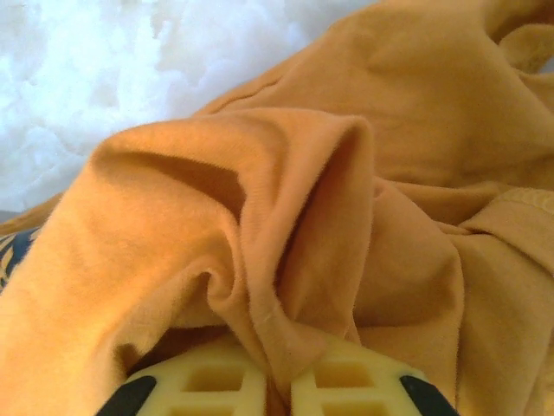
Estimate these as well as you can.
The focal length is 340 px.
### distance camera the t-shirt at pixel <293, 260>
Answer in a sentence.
It's roughly 3.0 in from the lens.

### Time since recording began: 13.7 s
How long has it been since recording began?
It has been 13.7 seconds since recording began.

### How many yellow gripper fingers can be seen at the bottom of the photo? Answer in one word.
Two

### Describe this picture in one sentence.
A yellow gripper is at a mustard-orange piece of fabric that lies on a white, marbled-looking surface.

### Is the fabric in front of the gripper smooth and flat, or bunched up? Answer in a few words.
Bunched up in folds.

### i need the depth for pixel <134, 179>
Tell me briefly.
Depth: 2.9 in.

